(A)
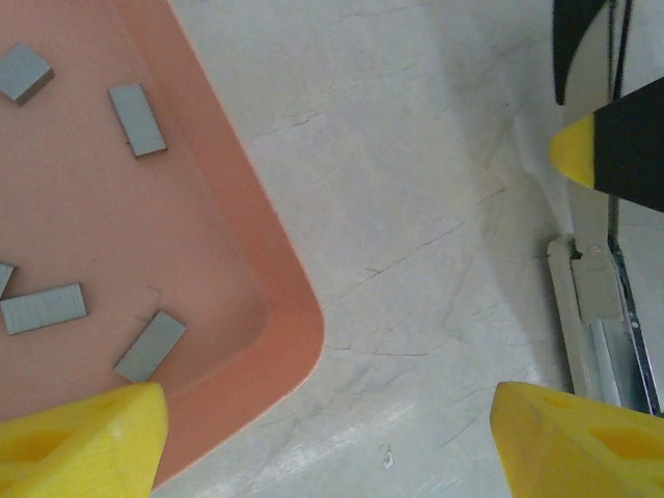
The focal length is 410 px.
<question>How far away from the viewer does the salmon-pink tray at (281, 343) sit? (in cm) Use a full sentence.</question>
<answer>The salmon-pink tray at (281, 343) sits 16.3 cm from the camera.</answer>
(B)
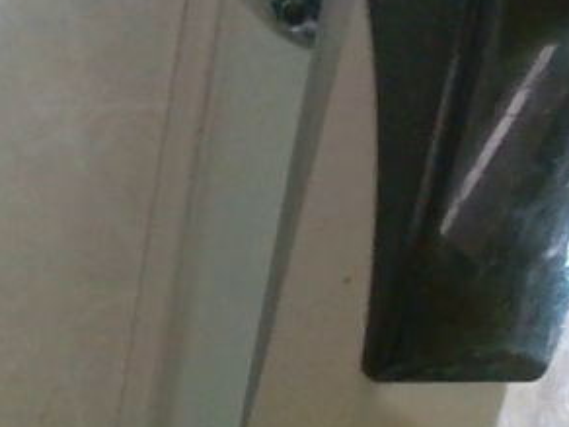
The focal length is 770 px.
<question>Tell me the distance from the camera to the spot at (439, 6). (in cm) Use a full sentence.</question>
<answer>As far as I can tell, the spot at (439, 6) is 6.9 cm from the camera.</answer>
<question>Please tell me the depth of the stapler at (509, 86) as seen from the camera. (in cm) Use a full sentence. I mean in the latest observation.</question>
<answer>The stapler at (509, 86) lies at roughly 6.9 cm from the camera.</answer>
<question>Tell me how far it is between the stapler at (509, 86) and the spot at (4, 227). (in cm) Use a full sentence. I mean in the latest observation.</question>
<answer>The Euclidean distance from the stapler at (509, 86) to the spot at (4, 227) measures 6.8 cm.</answer>
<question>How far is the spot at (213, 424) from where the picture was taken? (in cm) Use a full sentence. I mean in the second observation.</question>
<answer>The estimated depth of the spot at (213, 424) from the camera is 12.2 cm.</answer>
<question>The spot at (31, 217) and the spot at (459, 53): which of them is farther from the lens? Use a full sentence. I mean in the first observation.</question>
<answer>In terms of distance to the camera, between the spot at (31, 217) and the spot at (459, 53) the larger belongs to the spot at (459, 53).</answer>
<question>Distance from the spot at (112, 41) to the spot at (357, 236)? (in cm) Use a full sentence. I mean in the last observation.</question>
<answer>Taking depth into account, the spot at (357, 236) and the spot at (112, 41) are 5.2 cm apart.</answer>
